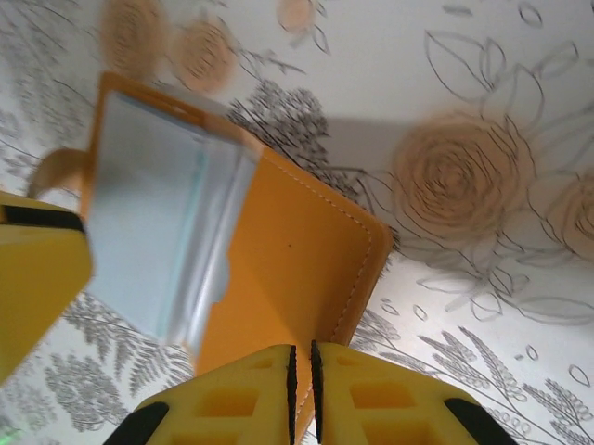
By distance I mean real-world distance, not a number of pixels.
Length of the straight line joining point <254, 255> and point <72, 331>? Answer in a sentence. -> I get 14.9 cm.
distance from camera to point <495, 377>? Answer in a sentence. -> That's 11.7 cm.
What depth does the camera see point <254, 255> at? Answer in a sentence. -> Its depth is about 13.4 cm.
distance from camera to point <384, 372>? Answer in a sentence. -> That's 7.4 cm.
Point <238, 196> and point <72, 331>: how much farther off is the second one? Tell me briefly. -> 7.3 cm behind.
Depth reading at point <350, 25>? Tell me briefly. -> Approximately 11.8 cm.
depth of point <437, 286>
Tell me briefly. -> 12.0 cm from the camera.
